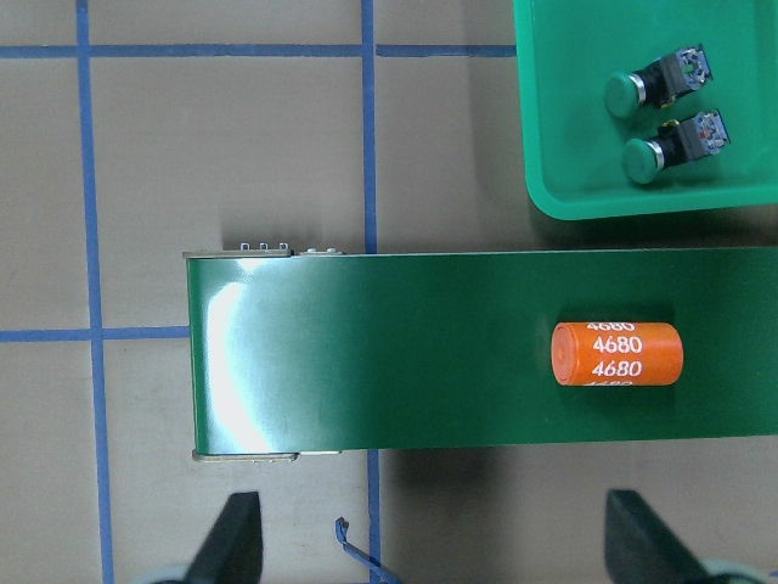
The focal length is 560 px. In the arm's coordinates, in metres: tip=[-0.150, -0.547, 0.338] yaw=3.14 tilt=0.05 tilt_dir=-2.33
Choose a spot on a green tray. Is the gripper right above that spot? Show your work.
Green tray: at (574, 43)
Where the gripper would land: (395, 347)
Offset right in the image ~ 0.162 m
Offset up in the image ~ 0.251 m
Image right, in the arm's axes = (cos(yaw), sin(yaw)) = (cos(3.14), sin(3.14)) = (-1.000, 0.002)
Image up, in the arm's axes = (-sin(yaw), cos(yaw)) = (-0.002, -1.000)
Move = offset right * image right + offset up * image up = 0.162 * (-1.000, 0.002) + 0.251 * (-0.002, -1.000) = (-0.163, -0.251) m
New position = tip + move = (-0.150, -0.547) + (-0.163, -0.251) = (-0.313, -0.798) m
Distance to move = sqrt((-0.163)**2 + (-0.251)**2) = 0.299 m
Lined up (within 0.02 m)? 0.299 >= 0.02, so no
